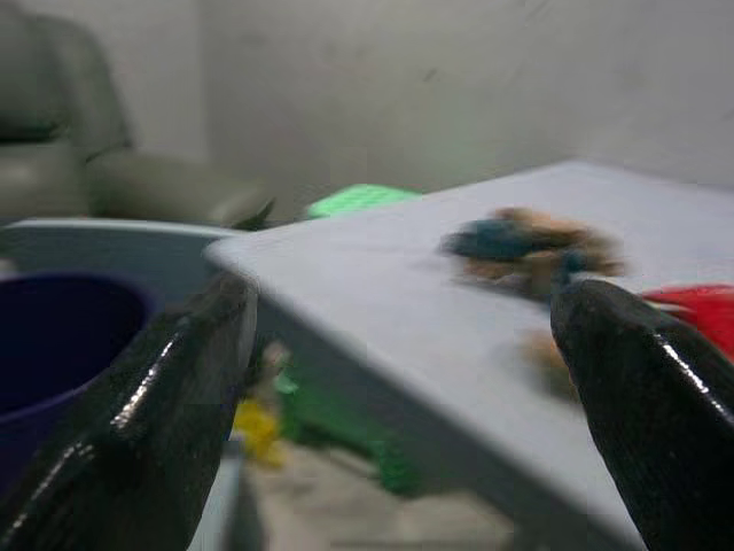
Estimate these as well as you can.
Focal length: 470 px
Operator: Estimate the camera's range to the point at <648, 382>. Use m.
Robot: 0.069
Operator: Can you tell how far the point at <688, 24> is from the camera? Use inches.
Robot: 30.8
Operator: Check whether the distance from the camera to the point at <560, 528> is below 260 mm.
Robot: Yep
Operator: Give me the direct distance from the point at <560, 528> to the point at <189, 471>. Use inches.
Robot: 7.4
